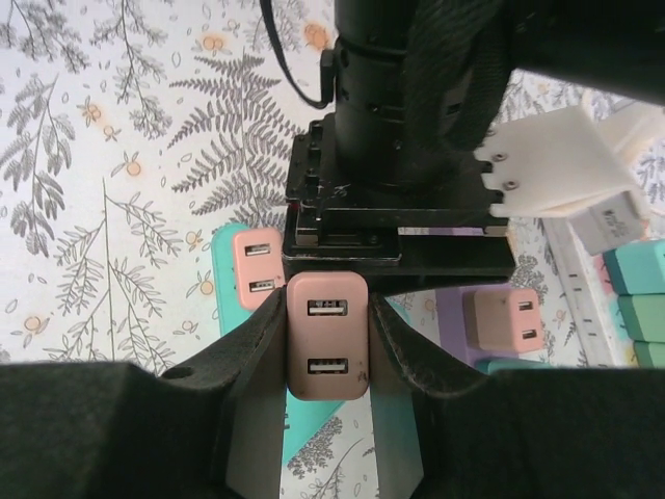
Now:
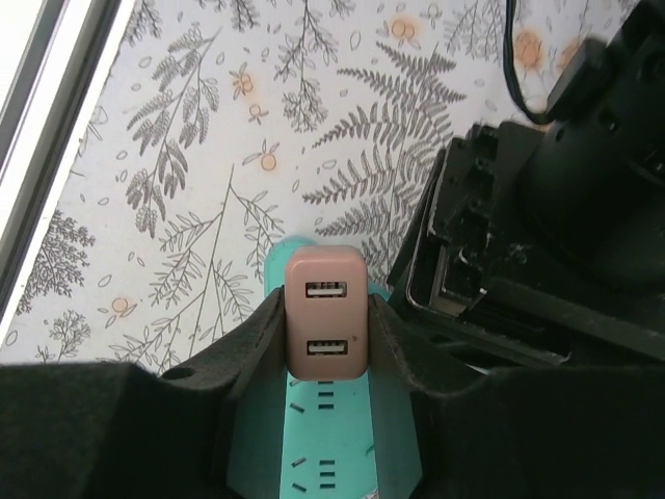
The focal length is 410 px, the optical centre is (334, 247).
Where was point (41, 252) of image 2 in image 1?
out of view
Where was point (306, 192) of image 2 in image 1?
[173, 184]
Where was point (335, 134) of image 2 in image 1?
[183, 133]
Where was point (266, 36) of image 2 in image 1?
[100, 72]
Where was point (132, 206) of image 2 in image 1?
[20, 235]
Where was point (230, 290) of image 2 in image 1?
[132, 282]
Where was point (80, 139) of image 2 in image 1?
out of view
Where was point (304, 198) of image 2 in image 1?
[174, 189]
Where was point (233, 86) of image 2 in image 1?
[83, 117]
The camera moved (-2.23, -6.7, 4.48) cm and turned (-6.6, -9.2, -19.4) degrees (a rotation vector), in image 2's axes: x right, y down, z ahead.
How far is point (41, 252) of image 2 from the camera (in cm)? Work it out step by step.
In image 1: out of view, so can't triangulate
Estimated depth ≈ 20.0 cm
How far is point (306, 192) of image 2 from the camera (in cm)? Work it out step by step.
In image 1: (173, 184)
Lens distortion: small
With the camera's turn undone = (173, 184) rotated by (6.6, 9.2, 19.4) degrees = (277, 100)
Shift in y = 100 - 192 = -92 px
Pixels from centre = 100 - 247 = -147 px
Depth = (focal length · move down - pixels from centre · move ahead) / shift = (410 · (-6.7) - (-147) · 4.48) / (-92) = (-2747 - (-658.56)) / (-92) = -2088.44 / (-92) = 22.7 cm
